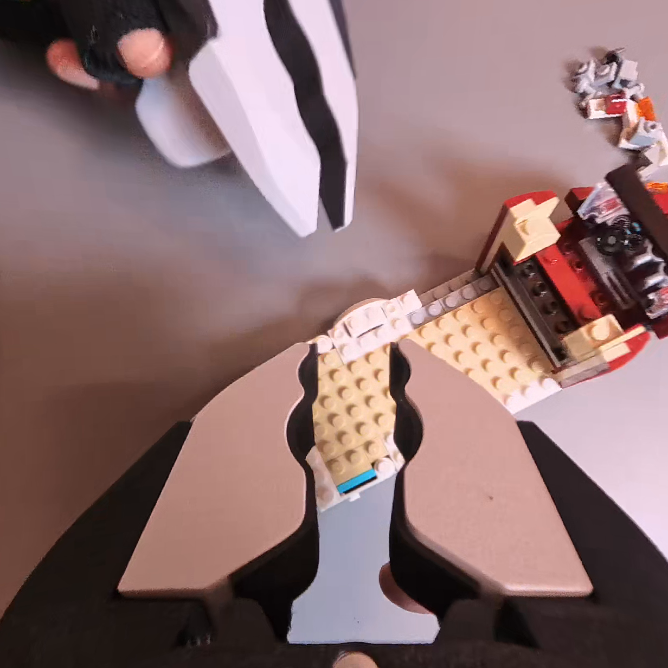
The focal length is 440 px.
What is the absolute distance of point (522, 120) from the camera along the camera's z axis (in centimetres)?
22.4

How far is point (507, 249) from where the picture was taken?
0.531 ft

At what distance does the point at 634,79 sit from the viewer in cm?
21.5

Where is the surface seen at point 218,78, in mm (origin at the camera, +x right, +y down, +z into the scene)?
(-31, -69, 130)

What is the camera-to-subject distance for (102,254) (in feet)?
0.76

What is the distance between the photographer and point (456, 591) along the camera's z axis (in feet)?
0.20

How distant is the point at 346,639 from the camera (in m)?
0.17

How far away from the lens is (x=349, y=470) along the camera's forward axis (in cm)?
16.6

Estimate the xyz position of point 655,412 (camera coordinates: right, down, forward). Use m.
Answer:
(0.139, 0.035, 0.177)

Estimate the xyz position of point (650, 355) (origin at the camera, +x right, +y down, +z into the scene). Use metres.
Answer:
(0.140, 0.011, 0.184)

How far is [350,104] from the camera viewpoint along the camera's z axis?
169mm

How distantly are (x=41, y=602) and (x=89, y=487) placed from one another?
0.513 feet

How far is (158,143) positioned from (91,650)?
15.8 cm

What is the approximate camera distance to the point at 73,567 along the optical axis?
0.06m

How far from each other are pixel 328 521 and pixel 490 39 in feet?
0.83

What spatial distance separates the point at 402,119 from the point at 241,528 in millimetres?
221
